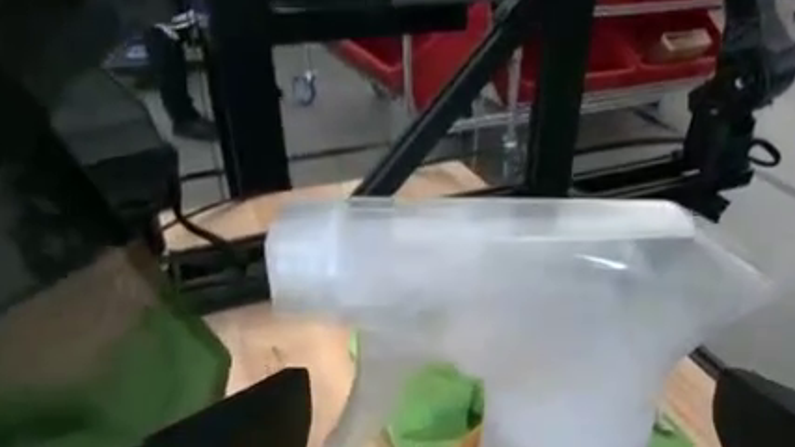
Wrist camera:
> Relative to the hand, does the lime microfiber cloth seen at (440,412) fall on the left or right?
left
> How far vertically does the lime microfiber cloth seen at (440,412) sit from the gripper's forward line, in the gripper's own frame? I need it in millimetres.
132 millimetres down
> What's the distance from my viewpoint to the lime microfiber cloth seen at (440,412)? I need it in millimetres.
about 352 millimetres
